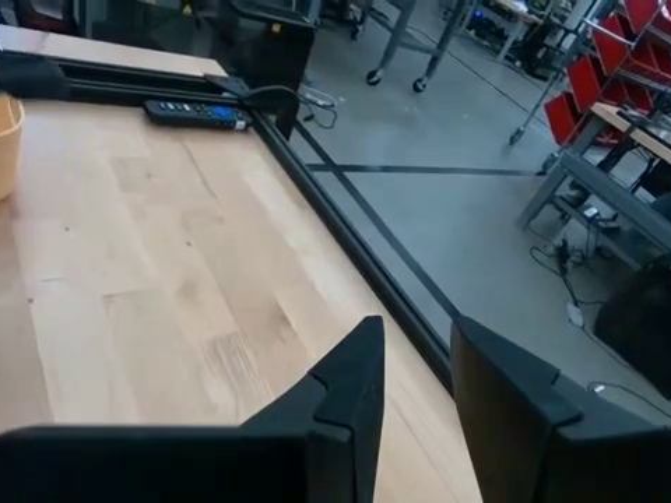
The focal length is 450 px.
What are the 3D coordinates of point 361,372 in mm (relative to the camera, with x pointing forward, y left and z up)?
(73, -4, -20)

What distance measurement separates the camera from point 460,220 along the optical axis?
8.350 ft

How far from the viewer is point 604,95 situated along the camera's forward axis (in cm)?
324.7

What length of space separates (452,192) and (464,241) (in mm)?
495

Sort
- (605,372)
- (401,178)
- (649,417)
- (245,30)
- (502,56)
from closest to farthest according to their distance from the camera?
(649,417) < (605,372) < (245,30) < (401,178) < (502,56)

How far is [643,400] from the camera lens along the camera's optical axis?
1897 mm

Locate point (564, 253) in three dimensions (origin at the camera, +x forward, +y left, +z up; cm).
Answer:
(270.9, -143.7, -1.3)

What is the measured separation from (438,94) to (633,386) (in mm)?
3165

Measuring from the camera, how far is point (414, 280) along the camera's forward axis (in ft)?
6.479

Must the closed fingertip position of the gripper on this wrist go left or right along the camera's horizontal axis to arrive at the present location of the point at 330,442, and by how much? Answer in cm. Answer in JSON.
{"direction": "left", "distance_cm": 2.0}

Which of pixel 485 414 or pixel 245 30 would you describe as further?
pixel 245 30

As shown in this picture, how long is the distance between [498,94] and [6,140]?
539.0 centimetres

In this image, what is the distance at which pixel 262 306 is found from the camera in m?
0.426

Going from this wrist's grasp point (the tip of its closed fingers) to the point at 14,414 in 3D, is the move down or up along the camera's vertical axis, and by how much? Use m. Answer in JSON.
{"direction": "down", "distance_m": 0.082}

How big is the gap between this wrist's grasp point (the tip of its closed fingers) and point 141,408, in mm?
278

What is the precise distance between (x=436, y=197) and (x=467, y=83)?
117.14 inches

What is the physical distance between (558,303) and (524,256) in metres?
0.354

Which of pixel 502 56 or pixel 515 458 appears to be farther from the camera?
pixel 502 56

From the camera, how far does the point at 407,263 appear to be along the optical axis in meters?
2.044

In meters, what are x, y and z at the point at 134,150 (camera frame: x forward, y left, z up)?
(0.534, 0.227, 0.116)

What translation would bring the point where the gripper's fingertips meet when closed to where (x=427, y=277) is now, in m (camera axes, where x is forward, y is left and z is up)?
(1.910, -0.399, -0.098)

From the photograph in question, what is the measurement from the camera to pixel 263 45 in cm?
235.1

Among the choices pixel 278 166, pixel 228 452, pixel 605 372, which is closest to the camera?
pixel 228 452

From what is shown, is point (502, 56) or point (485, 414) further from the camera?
point (502, 56)

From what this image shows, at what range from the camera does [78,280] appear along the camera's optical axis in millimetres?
381

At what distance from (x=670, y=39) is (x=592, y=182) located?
5.892ft

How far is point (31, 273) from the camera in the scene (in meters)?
0.372
